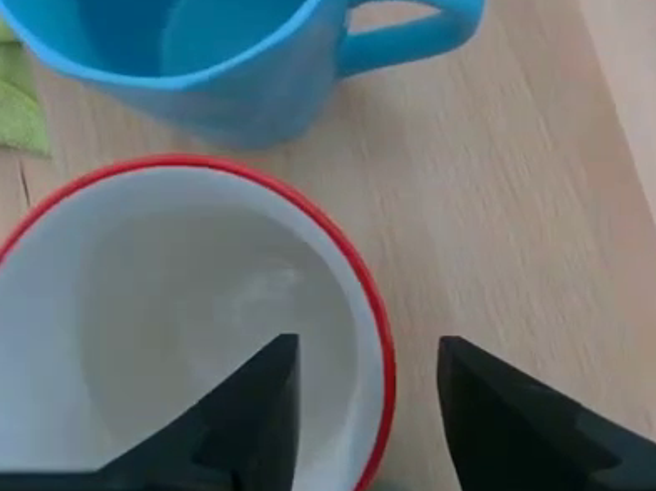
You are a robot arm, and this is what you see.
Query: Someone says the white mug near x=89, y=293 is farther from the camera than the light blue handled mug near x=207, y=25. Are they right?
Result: no
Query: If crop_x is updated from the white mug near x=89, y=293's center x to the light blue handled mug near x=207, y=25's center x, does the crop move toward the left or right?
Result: right
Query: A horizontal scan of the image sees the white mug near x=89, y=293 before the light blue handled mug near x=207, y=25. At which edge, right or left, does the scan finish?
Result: right
